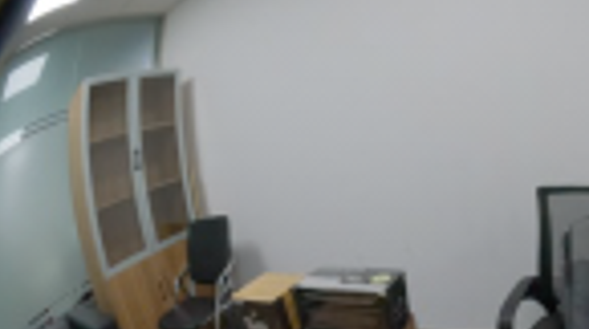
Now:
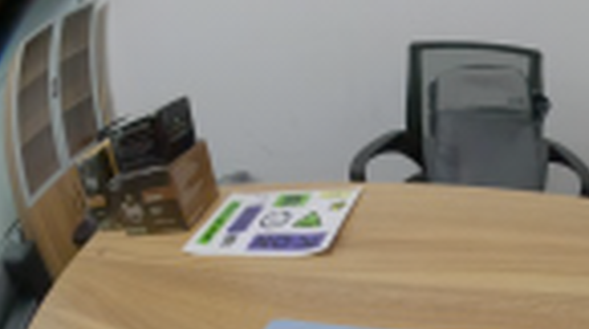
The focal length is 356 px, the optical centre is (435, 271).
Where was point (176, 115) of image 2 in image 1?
[399, 294]
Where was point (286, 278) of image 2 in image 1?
out of view
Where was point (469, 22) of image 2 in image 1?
[578, 157]
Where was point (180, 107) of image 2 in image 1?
[400, 286]
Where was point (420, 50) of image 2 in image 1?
[547, 195]
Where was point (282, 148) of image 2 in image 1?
hidden
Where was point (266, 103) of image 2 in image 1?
[379, 229]
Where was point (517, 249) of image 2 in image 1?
out of view
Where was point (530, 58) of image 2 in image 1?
out of view
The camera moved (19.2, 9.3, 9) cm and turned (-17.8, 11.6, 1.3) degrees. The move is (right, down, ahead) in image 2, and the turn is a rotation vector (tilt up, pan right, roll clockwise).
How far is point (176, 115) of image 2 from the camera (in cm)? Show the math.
Same point in image 1: (399, 294)
Lens distortion: too large to triangulate
Depth by eye ≈ 32.3 cm
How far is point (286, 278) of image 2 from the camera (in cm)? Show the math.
Same point in image 1: out of view, so can't triangulate
Depth by eye ≈ 31.7 cm
